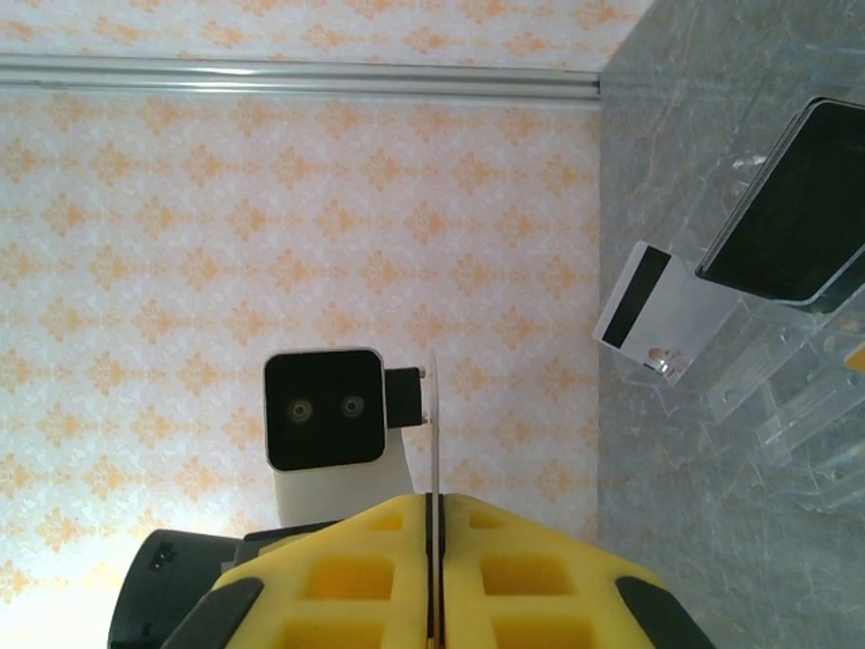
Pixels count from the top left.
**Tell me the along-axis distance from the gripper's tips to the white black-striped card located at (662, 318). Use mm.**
200 millimeters

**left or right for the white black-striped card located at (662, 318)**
Right

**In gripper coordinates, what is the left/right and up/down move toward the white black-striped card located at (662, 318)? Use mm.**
127 millimeters right, then 57 millimeters down

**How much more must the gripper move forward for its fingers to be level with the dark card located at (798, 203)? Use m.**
0.128 meters

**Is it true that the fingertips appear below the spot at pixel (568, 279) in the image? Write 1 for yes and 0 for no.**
1

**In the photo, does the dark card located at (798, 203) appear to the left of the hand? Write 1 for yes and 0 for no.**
0

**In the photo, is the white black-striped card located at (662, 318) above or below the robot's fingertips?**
Above

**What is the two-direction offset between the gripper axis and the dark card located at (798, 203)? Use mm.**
135 millimeters right, then 26 millimeters up

